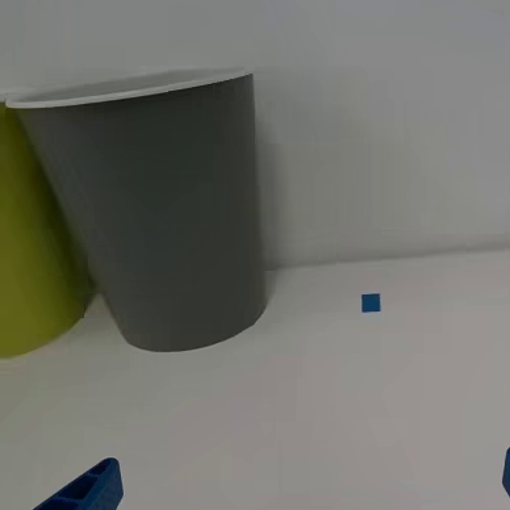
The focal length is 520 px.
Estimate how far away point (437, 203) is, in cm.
59.0
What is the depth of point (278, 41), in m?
0.509
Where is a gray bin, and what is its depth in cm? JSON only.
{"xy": [157, 212], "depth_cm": 41.4}
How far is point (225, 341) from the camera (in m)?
0.500
